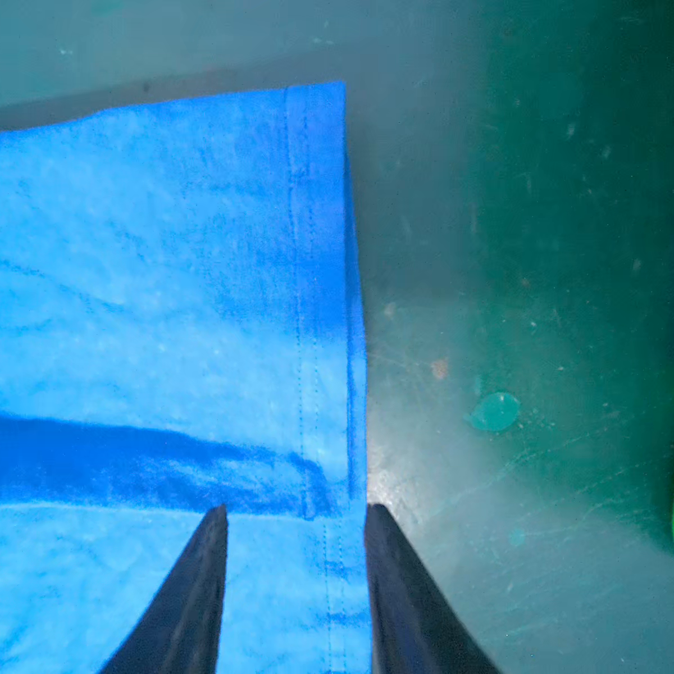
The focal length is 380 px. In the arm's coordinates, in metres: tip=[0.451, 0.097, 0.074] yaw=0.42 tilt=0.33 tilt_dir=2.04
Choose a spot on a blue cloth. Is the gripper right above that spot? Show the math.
Blue cloth: at (58, 324)
Going straight down, the gripper lands at: (286, 430)
Offset right in the picture ≈ -0.088 m
Offset up in the picture ≈ 0.041 m
Picture right, in the arm's axes = (cos(yaw), sin(yaw)) = (cos(0.42), sin(0.42)) = (0.913, 0.408)
Picture up, in the arm's axes = (-sin(yaw), cos(yaw)) = (-0.408, 0.913)
Move = offset right × picture right + offset up × picture up = -0.088 × (0.913, 0.408) + 0.041 × (-0.408, 0.913) = (-0.097, 0.002) m
Goal = tip + move = (0.451, 0.097) + (-0.097, 0.002) = (0.354, 0.099) m
Length of the move = √((-0.097)² + 0.002²) = 0.097 m
Lined up (within 0.02 m)? 0.097 ≥ 0.02, so no
